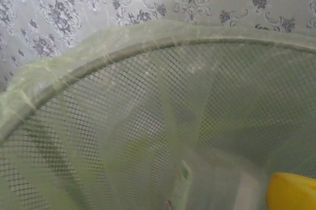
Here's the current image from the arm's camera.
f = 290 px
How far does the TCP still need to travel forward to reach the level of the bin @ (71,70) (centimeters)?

11.5cm

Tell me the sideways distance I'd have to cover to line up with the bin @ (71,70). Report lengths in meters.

left 0.037m

